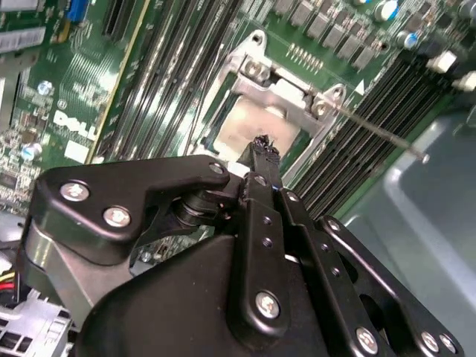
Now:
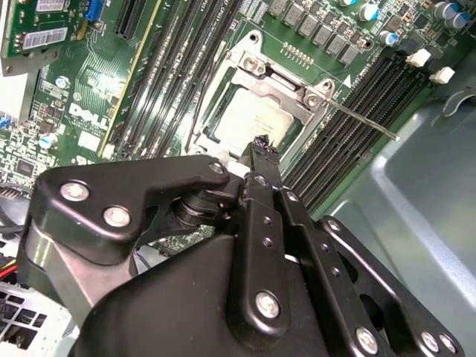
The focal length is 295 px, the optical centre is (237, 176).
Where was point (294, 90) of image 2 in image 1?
[301, 97]
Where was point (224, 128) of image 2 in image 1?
[224, 138]
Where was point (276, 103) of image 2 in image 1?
[281, 112]
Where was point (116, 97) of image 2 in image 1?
[104, 104]
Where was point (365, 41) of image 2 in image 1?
[380, 43]
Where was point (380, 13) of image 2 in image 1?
[398, 12]
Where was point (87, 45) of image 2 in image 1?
[71, 48]
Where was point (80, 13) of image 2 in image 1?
[60, 12]
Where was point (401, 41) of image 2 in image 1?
[421, 43]
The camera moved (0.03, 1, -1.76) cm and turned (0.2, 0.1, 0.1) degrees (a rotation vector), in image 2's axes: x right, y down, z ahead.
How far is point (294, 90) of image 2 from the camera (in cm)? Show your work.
Match in image 1: (301, 97)
Lens distortion: small
With the camera's turn undone = (301, 97) rotated by (-0.2, -0.1, -0.1) degrees = (300, 98)
Shift in y = 98 − 90 = 8 px, too small to triangulate
Estimated depth ≈ 18.9 cm
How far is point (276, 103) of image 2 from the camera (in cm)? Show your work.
Match in image 1: (281, 112)
Lens distortion: small
With the camera's turn undone = (281, 112) rotated by (-0.2, -0.1, -0.1) degrees = (280, 113)
Shift in y = 113 − 103 = 10 px
Pixels from centre = 113 − 176 = -63 px
Depth = (focal length × move down − pixels from centre × move ahead) / shift = (295 × 1 − (-63) × (-1.76)) / 10 = (295 − 110.88) / 10 = 184.12 / 10 = 18.4 cm
